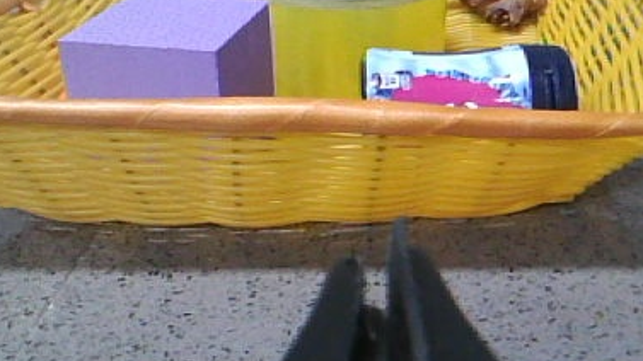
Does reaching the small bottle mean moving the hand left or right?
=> right
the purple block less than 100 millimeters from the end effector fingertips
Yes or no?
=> no
